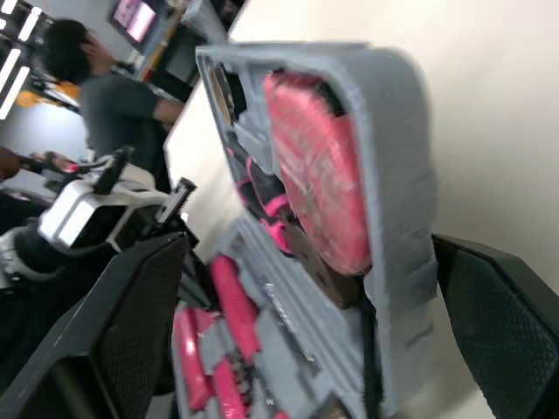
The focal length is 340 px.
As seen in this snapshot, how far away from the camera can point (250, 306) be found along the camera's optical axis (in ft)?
0.750

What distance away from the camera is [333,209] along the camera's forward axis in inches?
3.27

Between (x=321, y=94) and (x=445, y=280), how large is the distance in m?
0.055

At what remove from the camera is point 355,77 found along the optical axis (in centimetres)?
6.3

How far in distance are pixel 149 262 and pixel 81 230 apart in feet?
0.668

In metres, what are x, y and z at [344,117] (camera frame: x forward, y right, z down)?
(0.073, 0.014, -0.020)

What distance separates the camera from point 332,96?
0.249ft

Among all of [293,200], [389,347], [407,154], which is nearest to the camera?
[407,154]

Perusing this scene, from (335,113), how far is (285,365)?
5.81 inches

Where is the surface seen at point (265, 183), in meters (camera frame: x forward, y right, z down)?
(0.155, -0.007, -0.013)

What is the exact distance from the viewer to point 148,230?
280mm

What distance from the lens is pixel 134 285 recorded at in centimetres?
6.7

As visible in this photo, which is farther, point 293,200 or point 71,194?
point 71,194

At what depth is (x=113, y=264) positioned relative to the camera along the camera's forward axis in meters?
0.073

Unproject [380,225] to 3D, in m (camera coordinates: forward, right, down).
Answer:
(0.072, 0.021, 0.003)

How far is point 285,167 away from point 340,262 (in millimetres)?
38

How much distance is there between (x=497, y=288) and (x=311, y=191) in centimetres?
4.8

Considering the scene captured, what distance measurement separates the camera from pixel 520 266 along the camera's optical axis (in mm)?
70

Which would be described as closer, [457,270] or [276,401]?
[457,270]

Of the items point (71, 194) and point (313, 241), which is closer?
point (313, 241)

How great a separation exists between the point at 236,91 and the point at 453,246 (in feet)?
0.407

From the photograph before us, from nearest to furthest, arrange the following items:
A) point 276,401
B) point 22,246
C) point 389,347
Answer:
1. point 389,347
2. point 276,401
3. point 22,246

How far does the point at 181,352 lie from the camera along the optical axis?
257 millimetres
